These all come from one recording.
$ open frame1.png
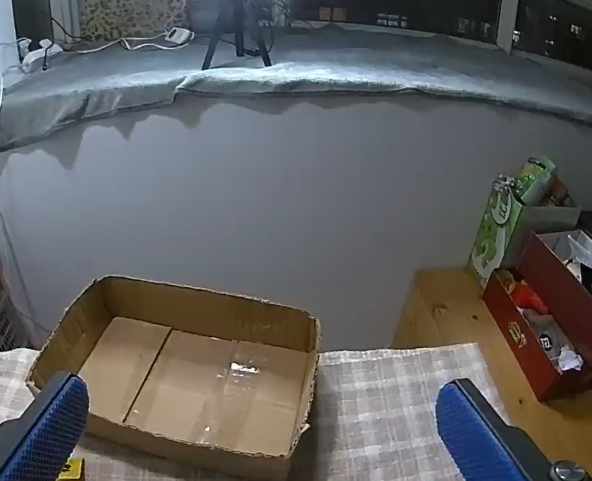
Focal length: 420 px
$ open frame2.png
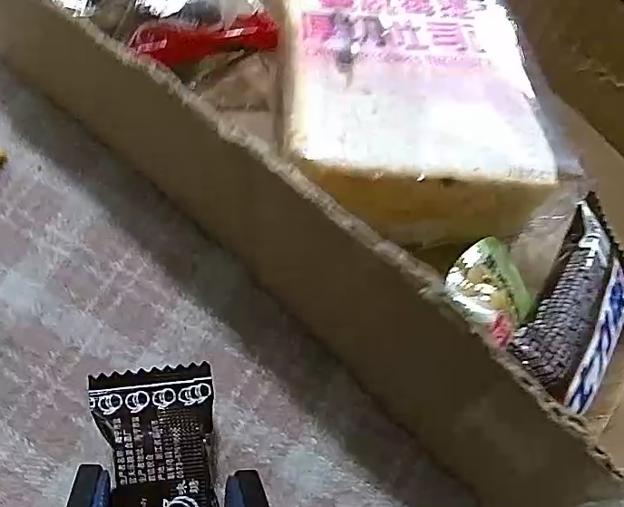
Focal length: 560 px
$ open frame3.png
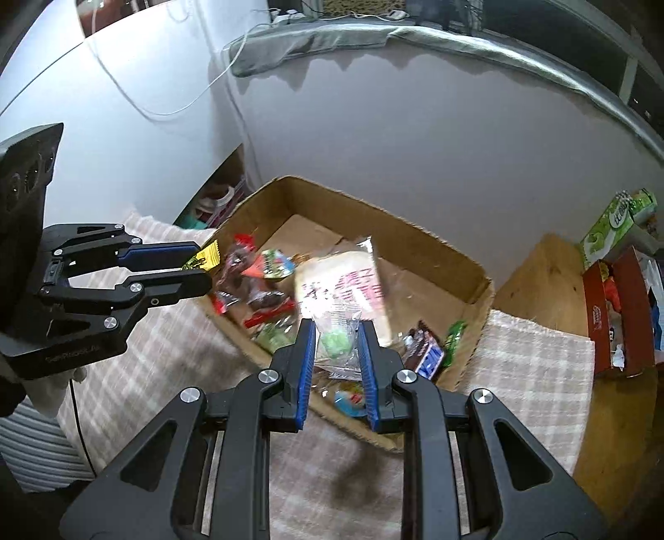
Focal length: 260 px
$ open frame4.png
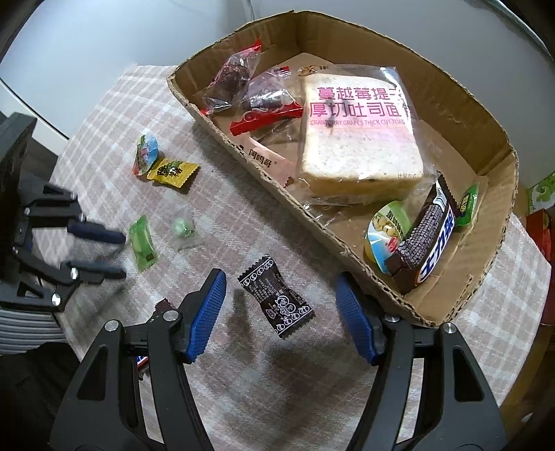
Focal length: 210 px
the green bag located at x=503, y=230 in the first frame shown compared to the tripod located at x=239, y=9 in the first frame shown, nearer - The tripod.
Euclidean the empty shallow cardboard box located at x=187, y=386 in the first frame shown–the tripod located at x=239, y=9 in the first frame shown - 0.665 metres.
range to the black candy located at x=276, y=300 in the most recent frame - 0.129 metres.
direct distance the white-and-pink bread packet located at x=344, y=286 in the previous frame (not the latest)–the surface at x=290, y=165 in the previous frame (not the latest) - 0.622 metres.
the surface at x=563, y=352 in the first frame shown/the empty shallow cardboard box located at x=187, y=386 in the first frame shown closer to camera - The empty shallow cardboard box located at x=187, y=386 in the first frame shown.
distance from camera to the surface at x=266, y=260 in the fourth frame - 0.143 metres.
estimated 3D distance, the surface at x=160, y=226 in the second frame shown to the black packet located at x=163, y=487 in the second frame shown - 0.082 metres.
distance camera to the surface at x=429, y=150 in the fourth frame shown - 0.145 metres.
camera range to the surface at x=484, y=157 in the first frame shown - 0.813 metres.
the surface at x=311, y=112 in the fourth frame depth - 0.128 metres.
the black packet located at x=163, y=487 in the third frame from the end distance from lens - 0.106 metres.
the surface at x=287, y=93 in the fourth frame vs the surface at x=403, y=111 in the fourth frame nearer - The surface at x=403, y=111 in the fourth frame.
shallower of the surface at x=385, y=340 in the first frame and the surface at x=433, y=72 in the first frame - The surface at x=433, y=72 in the first frame.
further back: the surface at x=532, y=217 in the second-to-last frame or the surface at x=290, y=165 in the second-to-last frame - The surface at x=290, y=165 in the second-to-last frame.
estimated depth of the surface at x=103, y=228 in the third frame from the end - 0.160 metres.
